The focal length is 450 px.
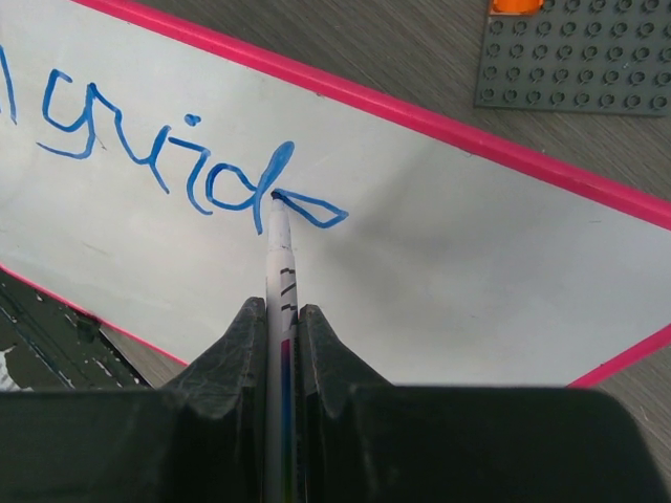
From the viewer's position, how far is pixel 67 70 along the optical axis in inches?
6.90

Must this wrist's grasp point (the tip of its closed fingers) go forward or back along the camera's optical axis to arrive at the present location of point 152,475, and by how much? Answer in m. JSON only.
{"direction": "back", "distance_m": 0.114}

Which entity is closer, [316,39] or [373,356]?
[373,356]

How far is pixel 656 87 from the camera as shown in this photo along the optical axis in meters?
0.338

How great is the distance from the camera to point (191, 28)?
143mm

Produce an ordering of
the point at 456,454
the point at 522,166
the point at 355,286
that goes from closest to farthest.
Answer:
the point at 456,454
the point at 522,166
the point at 355,286

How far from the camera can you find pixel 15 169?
0.823ft

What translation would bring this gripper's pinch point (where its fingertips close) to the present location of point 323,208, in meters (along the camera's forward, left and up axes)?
(0.030, -0.012, 0.037)

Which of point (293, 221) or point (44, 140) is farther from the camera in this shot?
point (44, 140)

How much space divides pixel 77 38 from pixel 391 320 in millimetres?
176

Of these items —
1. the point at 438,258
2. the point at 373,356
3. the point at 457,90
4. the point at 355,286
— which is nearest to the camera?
the point at 438,258

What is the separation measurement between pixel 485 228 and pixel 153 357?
0.351 meters

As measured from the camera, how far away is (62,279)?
34.8 cm

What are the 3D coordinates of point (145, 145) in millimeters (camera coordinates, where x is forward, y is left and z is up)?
(191, 83, 46)

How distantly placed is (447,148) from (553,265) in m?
0.055

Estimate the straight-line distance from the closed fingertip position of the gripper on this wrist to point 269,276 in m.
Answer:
0.013

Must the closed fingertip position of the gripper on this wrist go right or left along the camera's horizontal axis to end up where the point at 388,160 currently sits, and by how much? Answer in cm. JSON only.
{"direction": "right", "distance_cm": 3.4}

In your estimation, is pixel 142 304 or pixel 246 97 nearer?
pixel 246 97

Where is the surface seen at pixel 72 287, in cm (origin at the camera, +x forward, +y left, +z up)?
(35.4, 21.6, -3.0)

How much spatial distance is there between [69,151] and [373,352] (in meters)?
0.188

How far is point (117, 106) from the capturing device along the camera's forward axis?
0.180 metres

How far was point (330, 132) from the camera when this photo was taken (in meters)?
0.151

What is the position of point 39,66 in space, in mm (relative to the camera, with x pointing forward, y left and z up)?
(180, 125, 78)

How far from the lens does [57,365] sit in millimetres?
421

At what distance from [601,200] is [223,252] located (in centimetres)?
16.3

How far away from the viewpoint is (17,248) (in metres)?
0.339
